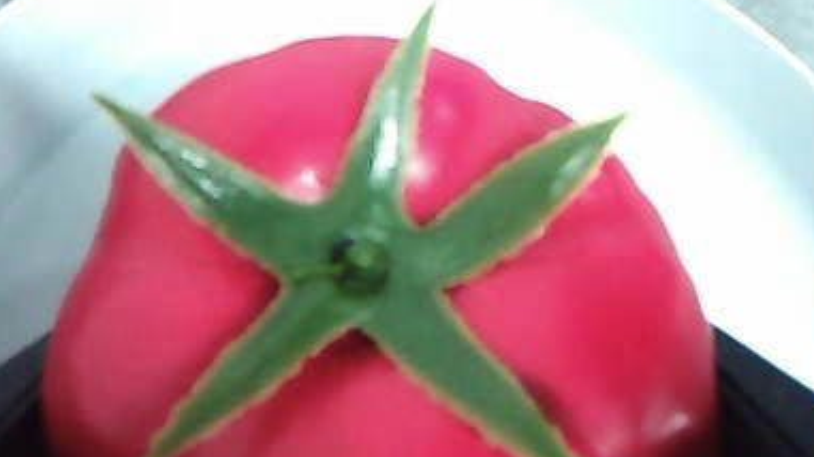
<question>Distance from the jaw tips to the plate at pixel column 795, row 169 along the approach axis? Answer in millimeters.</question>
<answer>60 mm.</answer>
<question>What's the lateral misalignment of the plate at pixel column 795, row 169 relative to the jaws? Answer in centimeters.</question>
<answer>Right by 7.5 cm.</answer>
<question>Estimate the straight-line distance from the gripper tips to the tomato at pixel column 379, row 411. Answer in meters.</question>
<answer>0.030 m.</answer>
